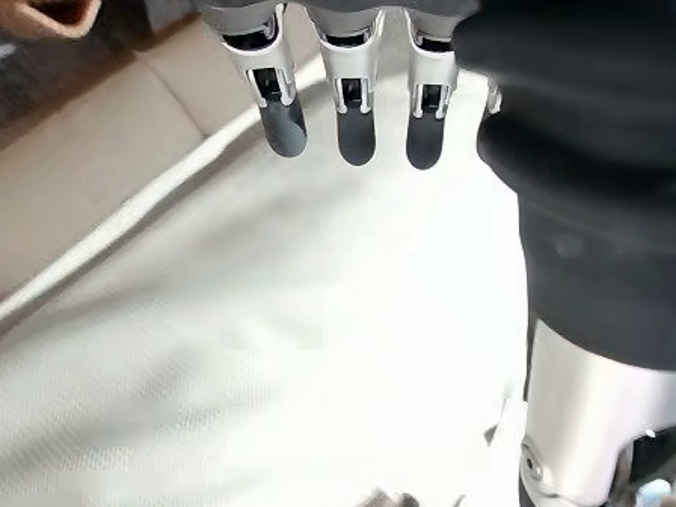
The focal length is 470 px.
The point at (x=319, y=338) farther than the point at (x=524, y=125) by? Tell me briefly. The point at (x=319, y=338) is farther by 0.319 m.
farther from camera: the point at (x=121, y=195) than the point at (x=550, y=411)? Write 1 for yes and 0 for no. 1
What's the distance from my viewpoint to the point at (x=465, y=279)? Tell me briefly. It's roughly 0.498 m from the lens.
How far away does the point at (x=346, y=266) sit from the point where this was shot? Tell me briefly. 0.401 m, roughly.
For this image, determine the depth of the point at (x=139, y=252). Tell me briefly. Approximately 0.413 m.
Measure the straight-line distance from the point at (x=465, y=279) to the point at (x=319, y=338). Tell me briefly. roughly 0.195 m
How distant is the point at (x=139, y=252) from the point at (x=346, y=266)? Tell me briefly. The distance is about 0.171 m.
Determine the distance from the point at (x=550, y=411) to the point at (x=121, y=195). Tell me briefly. My estimate is 0.422 m.
